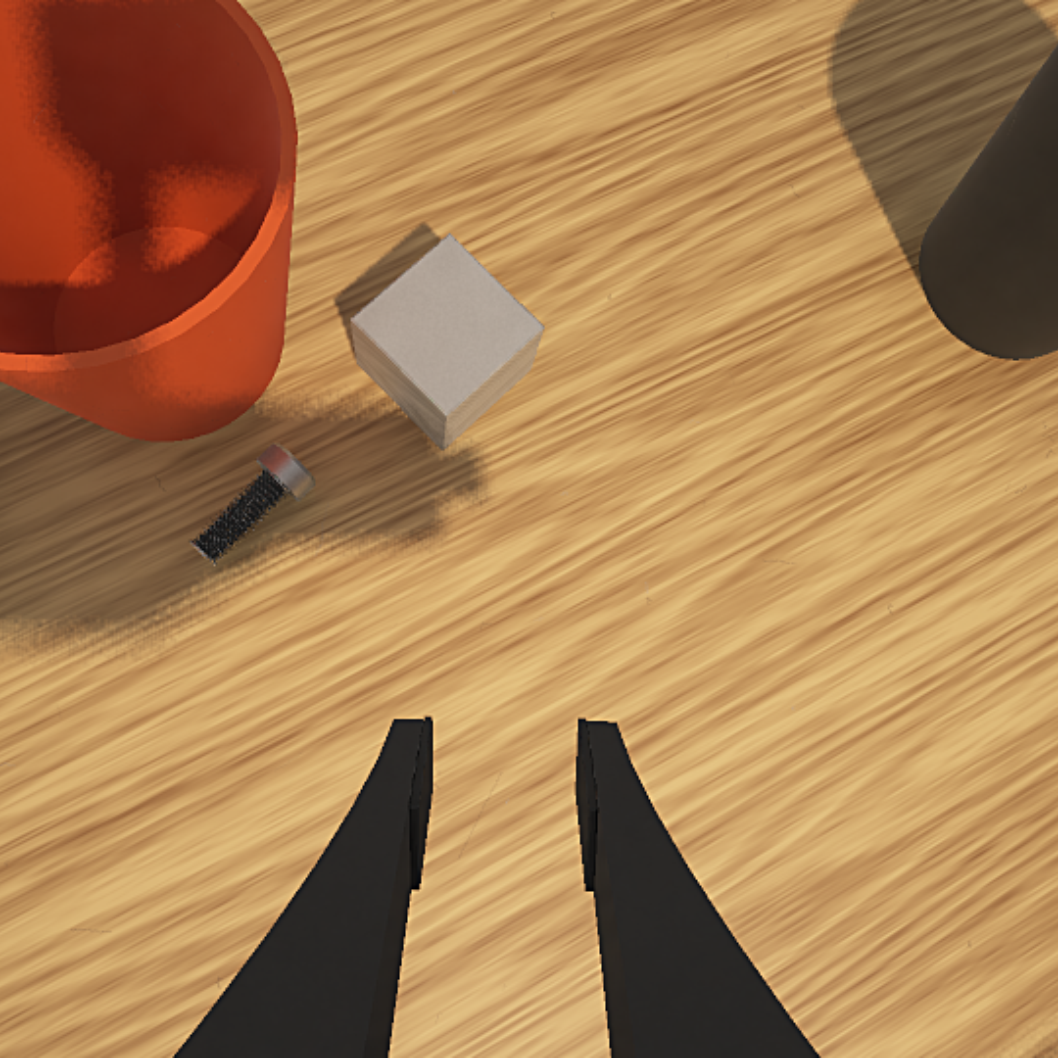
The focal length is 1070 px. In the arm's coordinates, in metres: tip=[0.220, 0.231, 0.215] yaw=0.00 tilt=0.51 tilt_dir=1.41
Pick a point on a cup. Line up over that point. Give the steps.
Cup: at (69, 196)
Where the gripper would land: (462, 743)
Error right in the image ~ -0.102 m
Error up in the image ~ 0.134 m
Image right, in the arm's axes = (cos(yaw), sin(yaw)) = (cos(0.00), sin(0.00)) = (1.000, 0.000)
Image up, in the arm's axes = (-sin(yaw), cos(yaw)) = (0.000, 1.000)
Move = error right * image right + error up * image up = -0.102 * (1.000, 0.000) + 0.134 * (0.000, 1.000) = (-0.102, 0.134) m
Target = tip + move = (0.220, 0.231) + (-0.102, 0.134) = (0.118, 0.365) m
Distance to move = sqrt((-0.102)**2 + 0.134**2) = 0.168 m
Lined up to begin with (within 0.02 m)? 0.168 >= 0.02, so no
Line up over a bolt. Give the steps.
Bolt: at (255, 500)
Where the gripper would land: (462, 743)
Error right in the image ~ -0.055 m
Error up in the image ~ 0.061 m
Image right, in the arm's axes = (cos(yaw), sin(yaw)) = (cos(0.00), sin(0.00)) = (1.000, 0.000)
Image up, in the arm's axes = (-sin(yaw), cos(yaw)) = (0.000, 1.000)
Move = error right * image right + error up * image up = -0.055 * (1.000, 0.000) + 0.061 * (0.000, 1.000) = (-0.055, 0.061) m
Target = tip + move = (0.220, 0.231) + (-0.055, 0.061) = (0.165, 0.292) m
Distance to move = sqrt((-0.055)**2 + 0.061**2) = 0.082 m
Lined up to begin with (within 0.02 m)? 0.082 >= 0.02, so no
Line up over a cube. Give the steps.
Cube: at (445, 341)
Where the gripper would land: (462, 743)
Error right in the image ~ -0.008 m
Error up in the image ~ 0.098 m
Image right, in the arm's axes = (cos(yaw), sin(yaw)) = (cos(0.00), sin(0.00)) = (1.000, 0.000)
Image up, in the arm's axes = (-sin(yaw), cos(yaw)) = (0.000, 1.000)
Move = error right * image right + error up * image up = -0.008 * (1.000, 0.000) + 0.098 * (0.000, 1.000) = (-0.008, 0.098) m
Target = tip + move = (0.220, 0.231) + (-0.008, 0.098) = (0.212, 0.329) m
Distance to move = sqrt((-0.008)**2 + 0.098**2) = 0.098 m
Lined up to begin with (within 0.02 m)? 0.098 >= 0.02, so no
